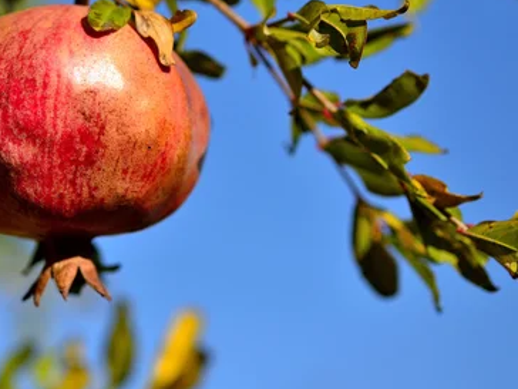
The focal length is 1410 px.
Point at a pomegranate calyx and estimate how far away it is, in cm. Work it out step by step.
Pixel: (67, 268)
Endpoints: (24, 272), (118, 265)
Size in pixels = sqrt((118 - 24)^2 + (272 - 265)^2) = 94 px
Physical size: about 3.1 cm
Distance = focal length * physical size / size in pixels = 1410 * 3.1 / 94 = 46.5 cm
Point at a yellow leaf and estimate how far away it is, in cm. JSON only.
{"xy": [178, 361], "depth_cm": 64.1}
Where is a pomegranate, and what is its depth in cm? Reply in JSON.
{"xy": [64, 136], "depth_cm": 42.6}
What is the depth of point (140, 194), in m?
0.44
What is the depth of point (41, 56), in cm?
43.0
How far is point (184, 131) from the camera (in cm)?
44.7
